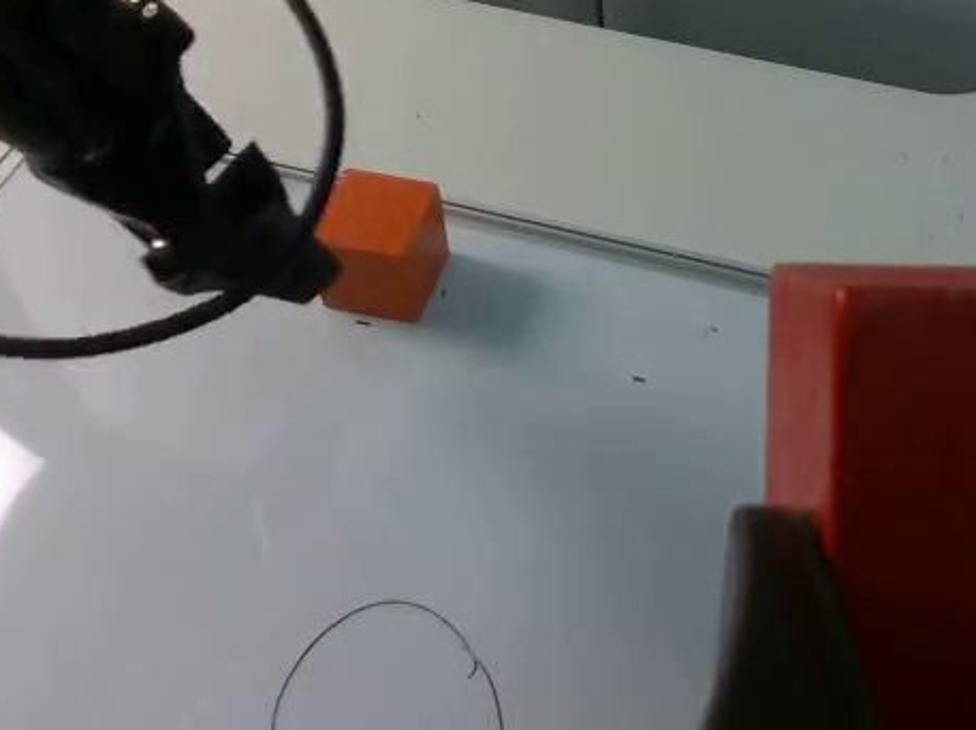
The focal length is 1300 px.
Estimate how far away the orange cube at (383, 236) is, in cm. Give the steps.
Physical size ≈ 6.9 cm
Endpoints: (370, 315), (394, 176)
Size in the image = √((394 − 370)² + (315 − 176)²) = 141 px
Depth = focal length × physical size / size in the image = 1300 × 6.9 / 141 = 63.6 cm
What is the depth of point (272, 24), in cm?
79.6
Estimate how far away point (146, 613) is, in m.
0.543
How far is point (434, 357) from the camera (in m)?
0.619
